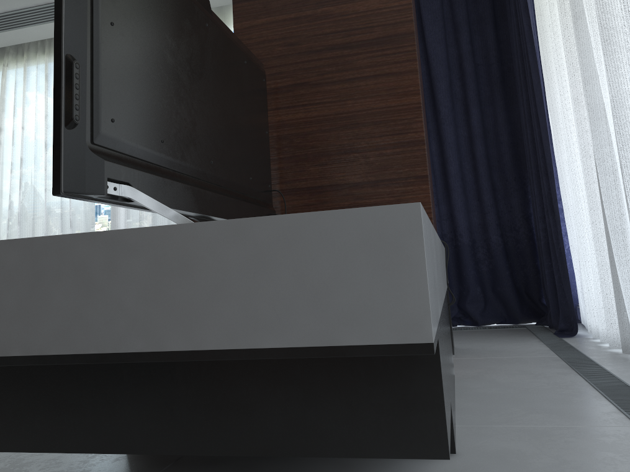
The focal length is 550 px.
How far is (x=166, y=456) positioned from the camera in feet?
4.55

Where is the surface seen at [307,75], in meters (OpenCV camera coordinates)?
(-0.03, -0.69, 2.29)

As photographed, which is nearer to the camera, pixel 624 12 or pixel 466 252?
pixel 624 12

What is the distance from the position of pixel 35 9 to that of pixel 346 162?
327 centimetres

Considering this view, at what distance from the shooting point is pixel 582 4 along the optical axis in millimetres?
2279

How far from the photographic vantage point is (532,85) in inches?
124

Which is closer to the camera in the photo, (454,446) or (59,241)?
(59,241)

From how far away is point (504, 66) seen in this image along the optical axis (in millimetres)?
3724

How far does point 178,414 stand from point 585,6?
2.22 meters

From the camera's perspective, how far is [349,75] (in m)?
2.25

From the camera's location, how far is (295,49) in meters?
2.31

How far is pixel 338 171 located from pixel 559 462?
4.44 feet

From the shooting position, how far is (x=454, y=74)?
12.6 feet

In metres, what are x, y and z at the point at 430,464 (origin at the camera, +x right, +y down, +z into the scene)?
(0.25, 0.48, 1.21)

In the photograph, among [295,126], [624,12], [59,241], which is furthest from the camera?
[295,126]

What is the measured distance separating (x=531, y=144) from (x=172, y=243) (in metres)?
2.93

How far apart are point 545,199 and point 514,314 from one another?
2.75 ft

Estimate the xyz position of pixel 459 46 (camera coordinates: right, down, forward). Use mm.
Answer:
(1023, -1341, 3790)

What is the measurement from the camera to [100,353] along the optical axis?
855 mm

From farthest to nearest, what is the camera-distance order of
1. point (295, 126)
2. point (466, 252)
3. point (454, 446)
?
point (466, 252) → point (295, 126) → point (454, 446)

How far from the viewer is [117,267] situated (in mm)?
856

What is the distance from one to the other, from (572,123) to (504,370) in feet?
4.40

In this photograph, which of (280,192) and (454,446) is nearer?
(454,446)
